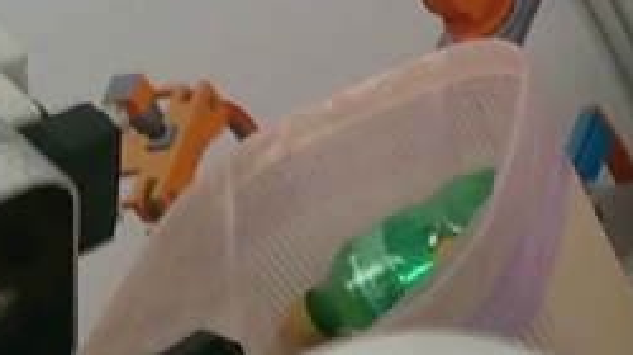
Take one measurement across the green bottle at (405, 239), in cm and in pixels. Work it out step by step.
True span ≈ 14.2 cm
Edges: (307, 338), (472, 173)
Apparent span = sqrt((472 - 307)^2 + (338 - 173)^2) = 233 px
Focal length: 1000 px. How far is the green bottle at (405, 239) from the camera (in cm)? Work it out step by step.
Distance = focal length * true span / apparent span = 1000 * 14.2 / 233 = 60.9 cm
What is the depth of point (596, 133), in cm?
87.4
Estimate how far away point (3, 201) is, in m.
0.122
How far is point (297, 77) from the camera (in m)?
0.742
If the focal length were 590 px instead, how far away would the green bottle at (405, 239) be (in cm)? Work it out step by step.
Distance = focal length * true span / apparent span = 590 * 14.2 / 233 = 36.0 cm
